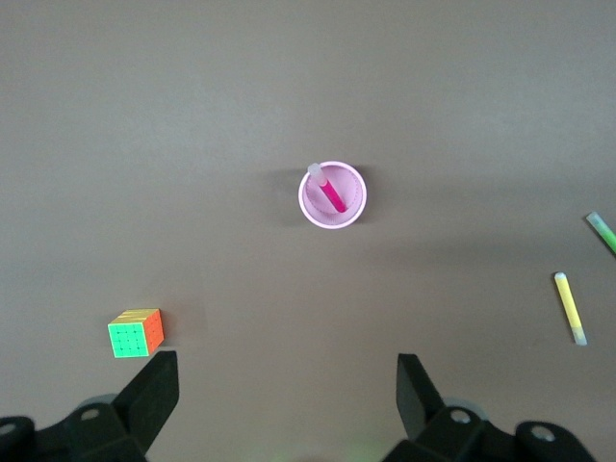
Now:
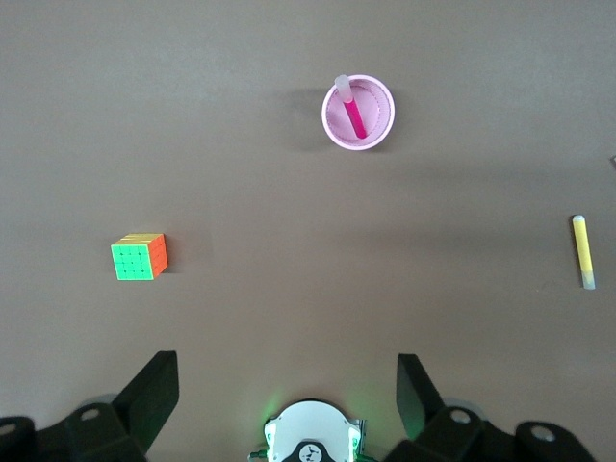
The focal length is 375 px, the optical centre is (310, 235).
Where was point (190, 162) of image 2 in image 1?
[182, 240]
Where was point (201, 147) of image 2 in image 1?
[192, 227]
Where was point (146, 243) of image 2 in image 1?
[141, 321]
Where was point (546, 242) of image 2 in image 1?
[531, 300]
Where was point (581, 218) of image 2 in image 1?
[563, 275]
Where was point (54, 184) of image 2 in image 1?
[56, 266]
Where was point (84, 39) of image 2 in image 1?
[84, 137]
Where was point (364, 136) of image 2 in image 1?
[342, 211]
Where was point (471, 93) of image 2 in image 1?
[441, 165]
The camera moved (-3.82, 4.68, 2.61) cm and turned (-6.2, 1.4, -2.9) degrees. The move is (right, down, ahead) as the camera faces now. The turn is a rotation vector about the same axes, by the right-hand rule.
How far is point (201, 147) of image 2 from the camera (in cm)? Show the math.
Same point in image 1: (192, 227)
Lens distortion: small
Without the rotation = (192, 227) rotated by (6.2, -1.4, 2.9) degrees = (182, 180)
Parallax in y = 180 - 147 = 33 px
Pixels from centre = 180 - 235 = -55 px
Depth = (focal length * move down - pixels from centre * move ahead) / parallax = (375 * 4.68 - (-55) * 2.61) / 33 = (1755 - (-143.55)) / 33 = 1898.55 / 33 = 57.5 cm
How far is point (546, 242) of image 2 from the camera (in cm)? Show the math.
Same point in image 1: (531, 300)
Lens distortion: small
Without the rotation = (531, 300) rotated by (6.2, -1.4, 2.9) degrees = (513, 269)
Parallax in x = 513 - 546 = -33 px
Pixels from centre = 513 - 310 = 203 px
Depth = (focal length * move right - pixels from centre * move ahead) / parallax = (375 * (-3.82) - 203 * 2.61) / (-33) = (-1432.5 - 529.83) / (-33) = -1962.33 / (-33) = 59.5 cm
